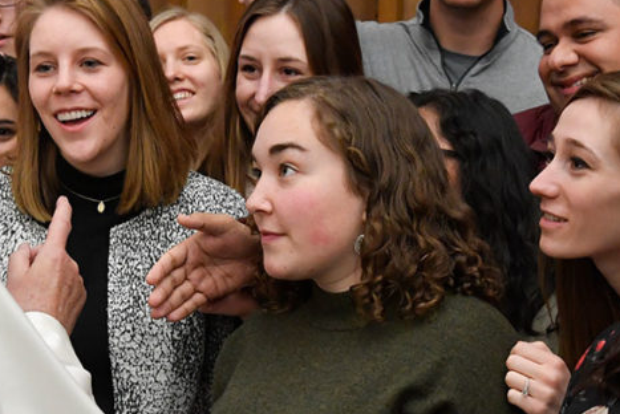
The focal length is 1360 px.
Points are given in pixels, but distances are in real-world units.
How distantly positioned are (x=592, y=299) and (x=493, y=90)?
4.12 feet

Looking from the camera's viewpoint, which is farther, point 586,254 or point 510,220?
point 510,220

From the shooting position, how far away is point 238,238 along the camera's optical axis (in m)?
2.39

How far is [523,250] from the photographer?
2.52 meters

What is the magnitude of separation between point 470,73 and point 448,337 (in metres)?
1.48

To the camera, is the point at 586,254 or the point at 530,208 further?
the point at 530,208

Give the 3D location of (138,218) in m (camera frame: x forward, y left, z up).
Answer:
(2.59, 0.33, -0.02)

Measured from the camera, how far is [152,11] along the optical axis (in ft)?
14.6

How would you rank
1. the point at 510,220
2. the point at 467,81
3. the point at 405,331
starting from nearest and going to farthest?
the point at 405,331, the point at 510,220, the point at 467,81

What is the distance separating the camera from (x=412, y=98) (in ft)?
9.01

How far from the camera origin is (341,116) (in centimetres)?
220

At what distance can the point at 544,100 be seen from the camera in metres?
3.45

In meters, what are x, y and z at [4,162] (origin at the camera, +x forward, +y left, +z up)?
(3.22, 0.73, 0.11)

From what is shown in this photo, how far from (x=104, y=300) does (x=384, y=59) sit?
1227 mm

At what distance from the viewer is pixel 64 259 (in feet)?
7.37

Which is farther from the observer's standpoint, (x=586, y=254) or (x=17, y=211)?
(x=17, y=211)

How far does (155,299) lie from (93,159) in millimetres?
401

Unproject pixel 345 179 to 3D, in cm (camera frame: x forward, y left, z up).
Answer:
(217, -6, 4)

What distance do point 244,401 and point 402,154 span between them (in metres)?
0.47

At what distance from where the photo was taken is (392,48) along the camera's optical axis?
11.3 feet

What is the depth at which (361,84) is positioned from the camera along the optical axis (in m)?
2.27

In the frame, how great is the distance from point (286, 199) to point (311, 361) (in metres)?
0.26

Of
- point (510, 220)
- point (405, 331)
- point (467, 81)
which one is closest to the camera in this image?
point (405, 331)
